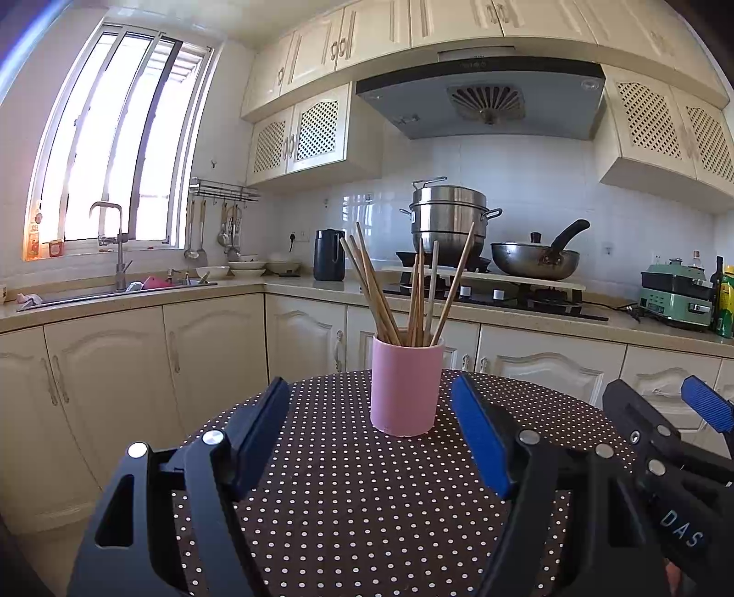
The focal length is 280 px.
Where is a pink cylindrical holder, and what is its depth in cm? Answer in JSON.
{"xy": [406, 385], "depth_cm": 28.9}
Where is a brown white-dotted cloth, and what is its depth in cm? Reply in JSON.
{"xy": [358, 495], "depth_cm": 20.5}
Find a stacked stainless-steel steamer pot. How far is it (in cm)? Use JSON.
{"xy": [447, 215], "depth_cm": 86.8}
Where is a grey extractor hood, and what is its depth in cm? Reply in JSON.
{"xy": [482, 98], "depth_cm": 79.6}
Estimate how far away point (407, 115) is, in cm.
100.3
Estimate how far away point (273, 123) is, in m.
1.33
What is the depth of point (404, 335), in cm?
35.3
